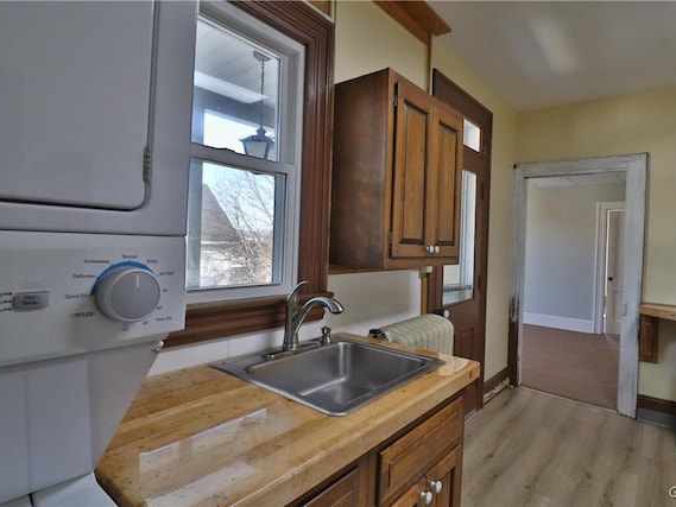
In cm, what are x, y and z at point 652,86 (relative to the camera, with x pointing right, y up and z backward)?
(239, 127, -301)

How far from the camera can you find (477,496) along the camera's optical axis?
2.06m

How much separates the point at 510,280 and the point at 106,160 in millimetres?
3725

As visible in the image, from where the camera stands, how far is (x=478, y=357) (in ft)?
10.2

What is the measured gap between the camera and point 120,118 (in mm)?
465

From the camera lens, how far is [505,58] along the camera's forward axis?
2.65 meters

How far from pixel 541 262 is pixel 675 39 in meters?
4.48

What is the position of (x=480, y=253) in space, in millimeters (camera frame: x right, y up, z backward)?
(1112, 0, -3074)

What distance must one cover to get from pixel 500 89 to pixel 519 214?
1.12 m

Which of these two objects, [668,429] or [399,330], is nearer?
[399,330]

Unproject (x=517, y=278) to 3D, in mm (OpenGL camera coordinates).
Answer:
(1667, -232, -3666)

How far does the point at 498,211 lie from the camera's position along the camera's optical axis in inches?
134

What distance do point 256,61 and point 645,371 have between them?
357cm

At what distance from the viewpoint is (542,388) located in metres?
3.64

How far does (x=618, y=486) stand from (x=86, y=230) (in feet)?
9.33

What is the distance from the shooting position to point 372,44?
1.90 metres

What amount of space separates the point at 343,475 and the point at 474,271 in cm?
245

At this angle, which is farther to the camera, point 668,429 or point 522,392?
point 522,392

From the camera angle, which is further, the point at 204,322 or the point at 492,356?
the point at 492,356

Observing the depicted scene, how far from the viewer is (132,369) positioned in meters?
0.51

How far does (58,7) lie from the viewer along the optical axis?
416 mm

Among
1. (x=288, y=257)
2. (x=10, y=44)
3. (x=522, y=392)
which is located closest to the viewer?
(x=10, y=44)

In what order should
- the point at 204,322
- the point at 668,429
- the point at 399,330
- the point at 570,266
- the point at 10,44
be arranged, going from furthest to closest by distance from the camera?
the point at 570,266 > the point at 668,429 > the point at 399,330 > the point at 204,322 > the point at 10,44
